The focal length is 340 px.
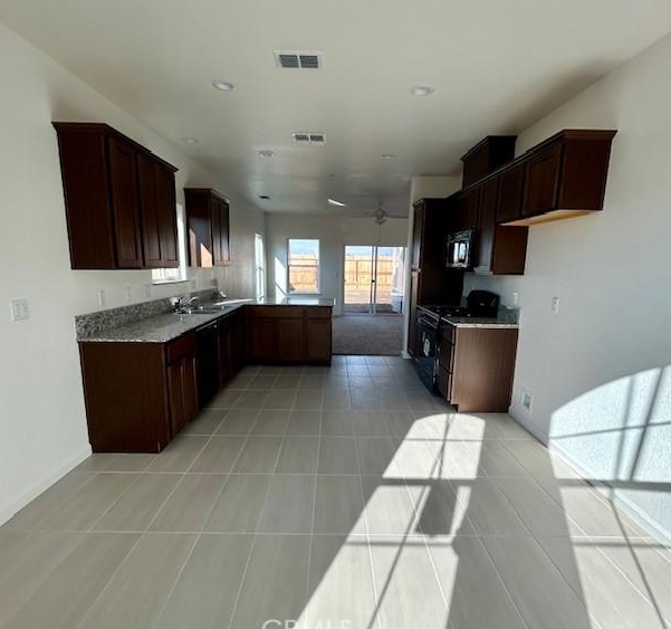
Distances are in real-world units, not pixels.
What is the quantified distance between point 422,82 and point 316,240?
6908 mm

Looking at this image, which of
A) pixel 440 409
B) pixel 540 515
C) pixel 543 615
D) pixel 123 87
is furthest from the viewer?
pixel 440 409

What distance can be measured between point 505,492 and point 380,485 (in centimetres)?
82

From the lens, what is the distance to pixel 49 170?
2.21m

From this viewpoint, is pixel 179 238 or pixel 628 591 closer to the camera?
pixel 628 591

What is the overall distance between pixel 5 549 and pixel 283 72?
3.19 metres

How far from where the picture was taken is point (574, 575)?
1656 millimetres

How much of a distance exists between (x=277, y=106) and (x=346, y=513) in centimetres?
307

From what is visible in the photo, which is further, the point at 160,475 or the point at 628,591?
the point at 160,475

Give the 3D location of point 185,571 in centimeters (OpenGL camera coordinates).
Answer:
(-72, -123, -165)

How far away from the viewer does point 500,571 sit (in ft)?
5.48

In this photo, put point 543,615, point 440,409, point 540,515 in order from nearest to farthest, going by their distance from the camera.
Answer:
point 543,615 < point 540,515 < point 440,409

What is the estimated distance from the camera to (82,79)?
2.46 m

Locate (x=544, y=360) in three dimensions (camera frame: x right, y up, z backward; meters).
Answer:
(1.77, -0.39, -2.90)

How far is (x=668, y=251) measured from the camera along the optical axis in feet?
5.99

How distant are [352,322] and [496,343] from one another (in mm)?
5361

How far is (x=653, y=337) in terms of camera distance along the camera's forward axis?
6.24ft

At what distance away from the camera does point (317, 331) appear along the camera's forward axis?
4871 mm

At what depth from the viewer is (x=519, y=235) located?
321 centimetres

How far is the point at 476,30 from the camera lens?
1864 millimetres

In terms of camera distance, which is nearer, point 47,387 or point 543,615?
point 543,615

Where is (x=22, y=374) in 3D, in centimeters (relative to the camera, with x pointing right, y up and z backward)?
(-186, -36, -204)

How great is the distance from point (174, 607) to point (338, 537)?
807 millimetres
